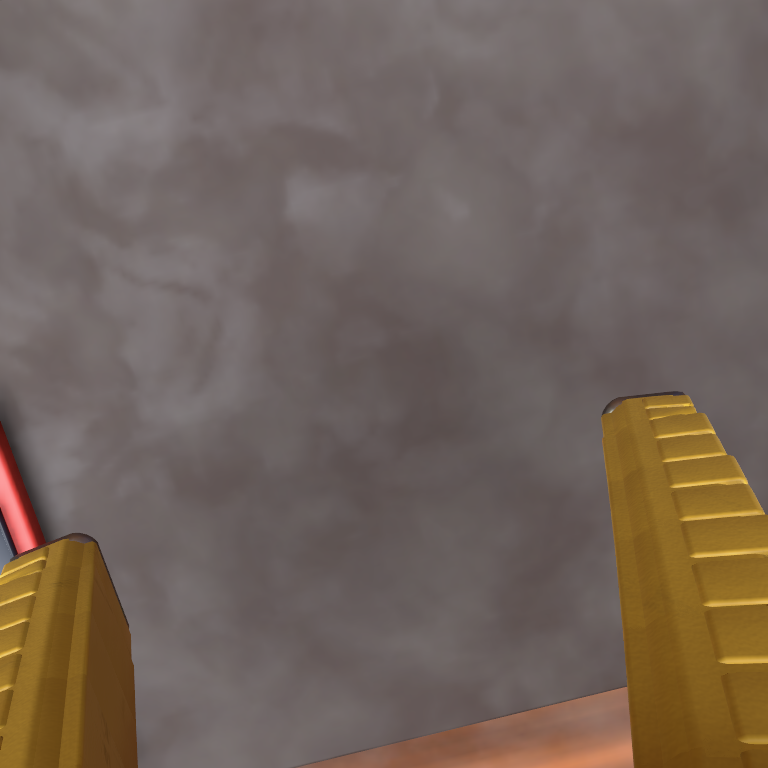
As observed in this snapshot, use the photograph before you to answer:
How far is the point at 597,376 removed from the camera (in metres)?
0.245

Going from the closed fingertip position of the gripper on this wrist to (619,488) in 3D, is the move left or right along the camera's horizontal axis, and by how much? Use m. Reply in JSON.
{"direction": "right", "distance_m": 0.046}

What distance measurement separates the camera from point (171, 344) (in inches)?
9.23

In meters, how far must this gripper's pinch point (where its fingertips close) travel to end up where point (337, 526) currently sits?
0.090

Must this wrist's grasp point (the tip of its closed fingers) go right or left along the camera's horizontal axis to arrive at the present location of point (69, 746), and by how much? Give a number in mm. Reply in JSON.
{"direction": "left", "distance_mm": 35}

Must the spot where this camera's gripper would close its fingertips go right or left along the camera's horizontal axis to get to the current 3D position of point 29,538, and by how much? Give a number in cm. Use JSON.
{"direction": "left", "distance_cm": 11.3}

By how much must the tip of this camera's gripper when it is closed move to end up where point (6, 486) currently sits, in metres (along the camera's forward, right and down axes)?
(0.069, -0.118, 0.002)

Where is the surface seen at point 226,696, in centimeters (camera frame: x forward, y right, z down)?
(26.7, -5.9, 11.6)

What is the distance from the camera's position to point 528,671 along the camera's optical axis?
0.271 m

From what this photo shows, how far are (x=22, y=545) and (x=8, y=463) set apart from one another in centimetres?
2.9

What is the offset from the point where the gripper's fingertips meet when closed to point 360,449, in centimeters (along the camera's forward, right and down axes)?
(8.1, -0.3, -0.9)

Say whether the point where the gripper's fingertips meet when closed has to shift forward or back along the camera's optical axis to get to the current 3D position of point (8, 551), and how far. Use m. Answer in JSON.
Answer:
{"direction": "forward", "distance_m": 0.071}

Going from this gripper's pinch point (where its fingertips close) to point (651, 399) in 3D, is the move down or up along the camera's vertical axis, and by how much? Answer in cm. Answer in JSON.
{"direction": "up", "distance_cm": 2.8}

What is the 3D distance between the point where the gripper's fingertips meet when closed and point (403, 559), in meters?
0.098

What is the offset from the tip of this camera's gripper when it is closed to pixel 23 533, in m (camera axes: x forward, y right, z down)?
(0.073, -0.115, 0.018)

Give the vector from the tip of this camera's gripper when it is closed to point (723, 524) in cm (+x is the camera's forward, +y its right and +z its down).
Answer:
(-6.6, 5.2, -1.2)

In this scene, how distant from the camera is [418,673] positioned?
0.881 ft

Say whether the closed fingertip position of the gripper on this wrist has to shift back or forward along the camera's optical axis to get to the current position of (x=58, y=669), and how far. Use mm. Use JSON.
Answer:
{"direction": "back", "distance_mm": 57}
